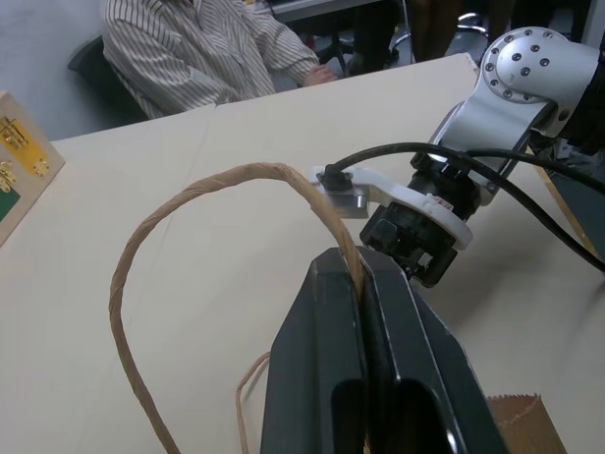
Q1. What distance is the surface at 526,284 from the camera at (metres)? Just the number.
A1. 0.301

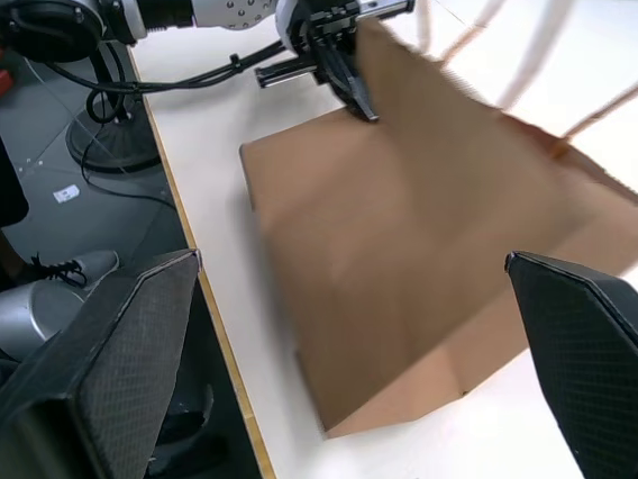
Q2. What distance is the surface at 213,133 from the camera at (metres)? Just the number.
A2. 0.390

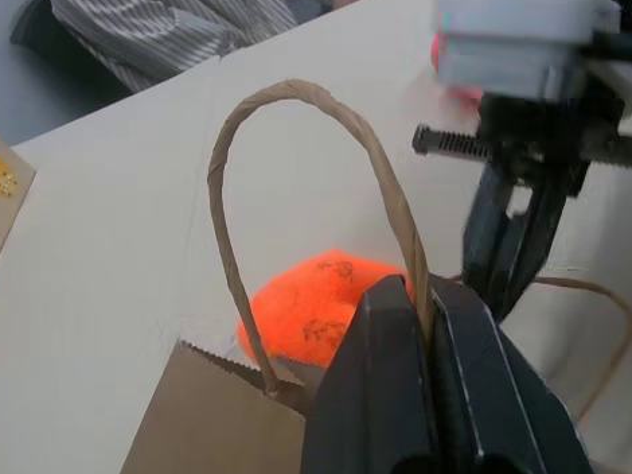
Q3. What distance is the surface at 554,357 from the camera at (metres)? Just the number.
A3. 0.269

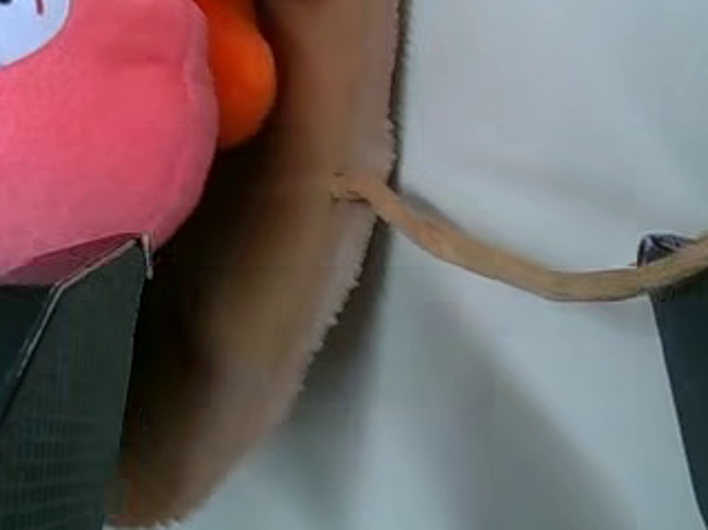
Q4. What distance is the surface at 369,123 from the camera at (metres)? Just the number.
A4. 0.155

